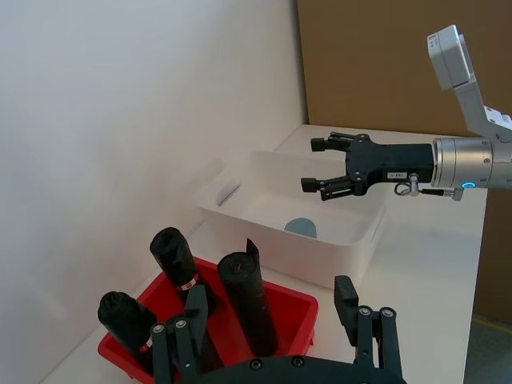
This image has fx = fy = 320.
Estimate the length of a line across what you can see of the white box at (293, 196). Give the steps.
Physical span ~ 21.7 cm
Edge pixels: (270, 267), (307, 157)
Span in the image = sqrt((307 - 270)**2 + (267 - 157)**2) = 116 px
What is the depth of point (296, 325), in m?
0.426
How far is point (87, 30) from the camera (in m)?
0.411
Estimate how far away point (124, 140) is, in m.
0.486
